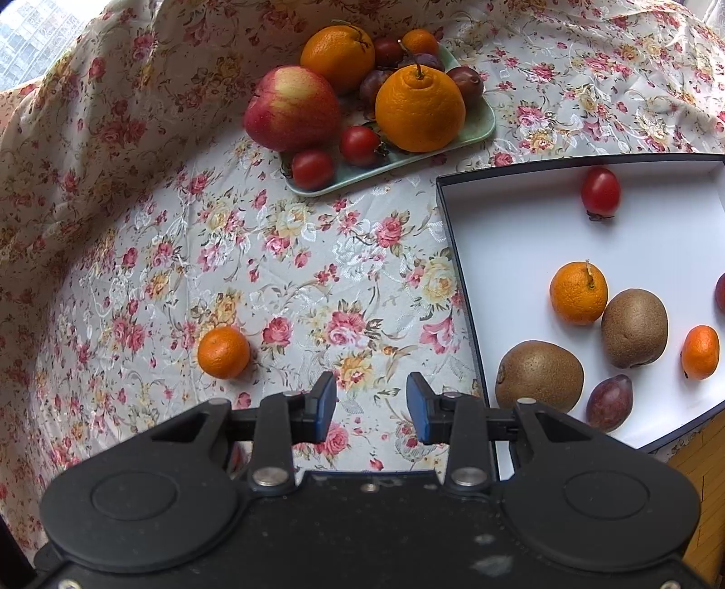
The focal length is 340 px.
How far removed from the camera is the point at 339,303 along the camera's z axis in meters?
0.242

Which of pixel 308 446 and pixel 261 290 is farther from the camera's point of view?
pixel 261 290

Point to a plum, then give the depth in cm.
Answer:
[609, 403], 17.3 cm

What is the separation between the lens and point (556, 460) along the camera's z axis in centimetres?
5.6

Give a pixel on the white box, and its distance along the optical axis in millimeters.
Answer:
(512, 226), 228 millimeters

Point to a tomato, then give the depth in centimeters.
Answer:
[600, 193], 19.5 centimeters

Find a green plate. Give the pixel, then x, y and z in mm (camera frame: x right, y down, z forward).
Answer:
(480,129), at (89, -140, 246)

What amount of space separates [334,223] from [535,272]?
0.504ft

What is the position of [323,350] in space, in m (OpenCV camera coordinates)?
(-0.035, 0.038, 0.238)

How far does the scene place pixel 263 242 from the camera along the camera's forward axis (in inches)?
10.31

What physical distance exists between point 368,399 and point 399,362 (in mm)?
34

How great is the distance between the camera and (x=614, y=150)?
8.74 inches

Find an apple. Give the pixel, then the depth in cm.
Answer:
[292, 108], 20.7 cm

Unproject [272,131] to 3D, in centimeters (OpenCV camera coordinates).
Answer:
(-7.3, -12.1, 21.7)

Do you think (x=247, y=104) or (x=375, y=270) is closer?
(x=375, y=270)

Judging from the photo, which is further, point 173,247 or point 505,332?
point 173,247

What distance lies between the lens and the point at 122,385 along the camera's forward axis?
0.865 ft

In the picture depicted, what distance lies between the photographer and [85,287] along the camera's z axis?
0.976 feet

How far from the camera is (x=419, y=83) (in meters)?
0.191

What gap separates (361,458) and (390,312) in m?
0.106

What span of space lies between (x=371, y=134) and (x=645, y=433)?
31.8 cm

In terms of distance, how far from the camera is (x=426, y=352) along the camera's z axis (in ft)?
0.741

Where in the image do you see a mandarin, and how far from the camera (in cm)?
(578, 292), 18.4 cm
